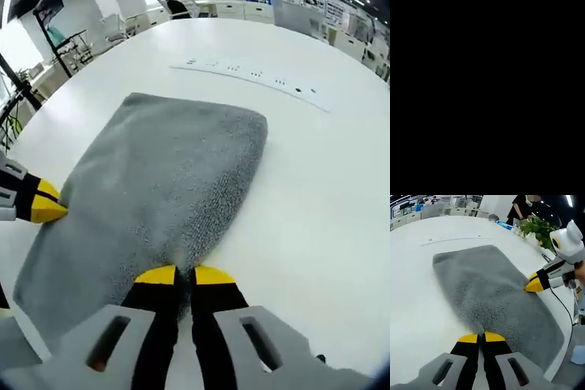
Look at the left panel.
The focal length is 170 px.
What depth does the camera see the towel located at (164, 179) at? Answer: Along the camera's viewing axis, the towel located at (164, 179) is 6 inches out.
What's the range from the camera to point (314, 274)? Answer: The range from the camera to point (314, 274) is 4 inches.
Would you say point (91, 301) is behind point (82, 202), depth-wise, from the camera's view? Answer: Nope.
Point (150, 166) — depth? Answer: The range from the camera to point (150, 166) is 6 inches.
